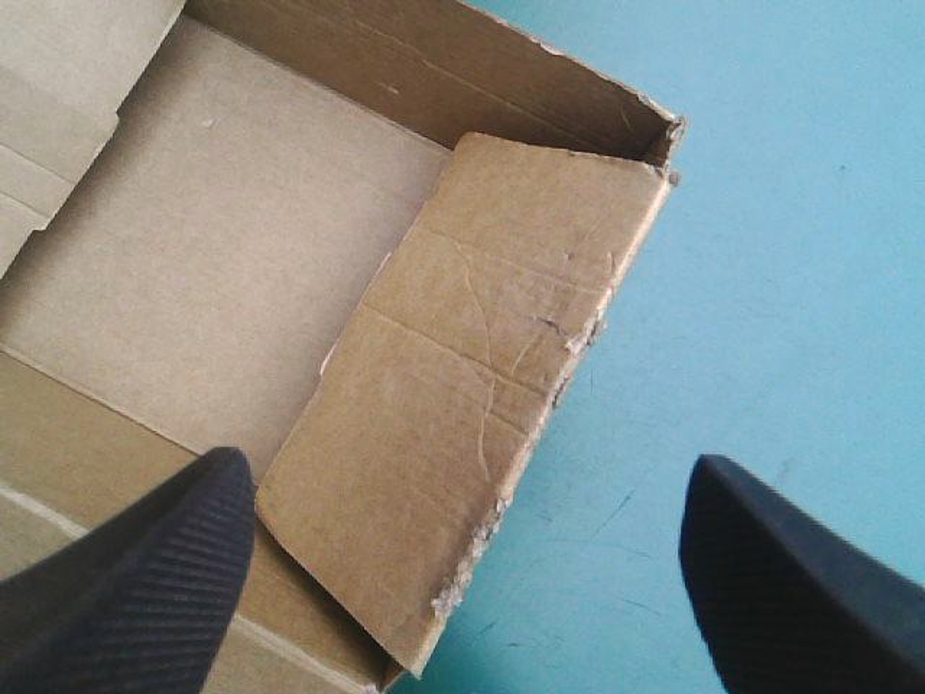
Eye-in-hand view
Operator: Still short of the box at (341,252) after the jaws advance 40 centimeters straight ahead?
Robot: No.
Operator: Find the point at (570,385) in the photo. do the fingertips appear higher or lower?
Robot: Lower.
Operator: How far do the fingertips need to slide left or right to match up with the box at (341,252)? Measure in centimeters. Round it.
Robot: 5 left
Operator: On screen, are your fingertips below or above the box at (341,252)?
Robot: Below.
